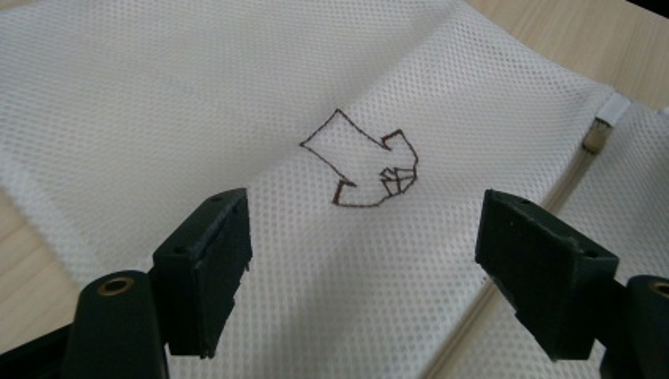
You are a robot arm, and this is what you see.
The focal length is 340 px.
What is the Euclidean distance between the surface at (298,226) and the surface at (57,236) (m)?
0.115 m

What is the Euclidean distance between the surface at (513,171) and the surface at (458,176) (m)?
0.036 m

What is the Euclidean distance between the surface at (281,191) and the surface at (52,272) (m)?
0.110 m

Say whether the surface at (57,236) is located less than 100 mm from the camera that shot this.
No

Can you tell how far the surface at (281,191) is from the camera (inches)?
6.9 in

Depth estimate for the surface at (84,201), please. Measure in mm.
171 mm

